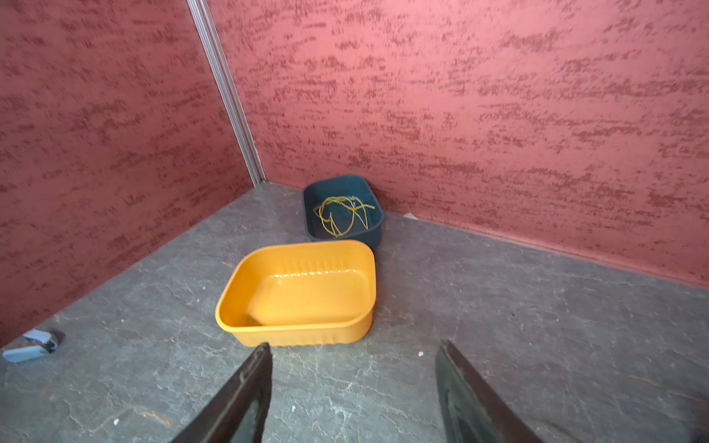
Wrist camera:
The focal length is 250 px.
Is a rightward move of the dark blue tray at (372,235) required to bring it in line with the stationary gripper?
No
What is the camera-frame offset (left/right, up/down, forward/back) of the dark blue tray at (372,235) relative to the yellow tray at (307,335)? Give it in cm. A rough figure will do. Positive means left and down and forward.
-10, -12, +14
